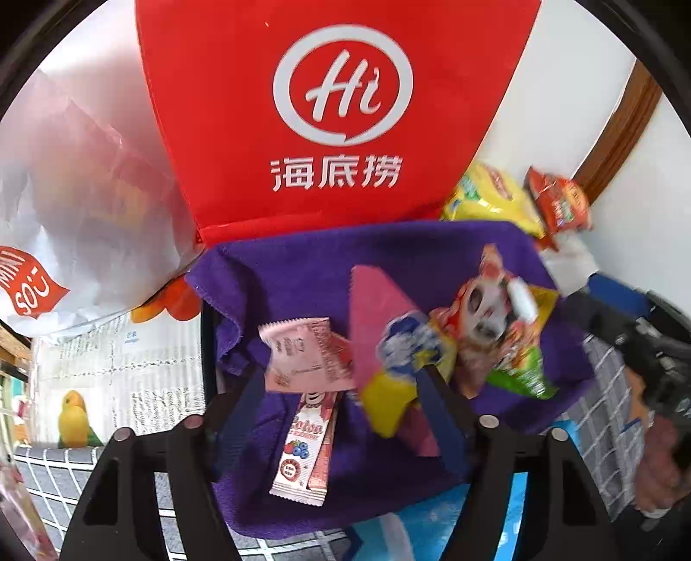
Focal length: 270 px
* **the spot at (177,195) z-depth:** 19 cm
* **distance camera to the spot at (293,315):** 21 cm
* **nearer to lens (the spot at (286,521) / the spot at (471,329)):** The spot at (286,521)
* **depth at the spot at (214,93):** 10 cm
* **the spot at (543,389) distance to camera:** 14 cm
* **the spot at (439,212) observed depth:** 23 cm
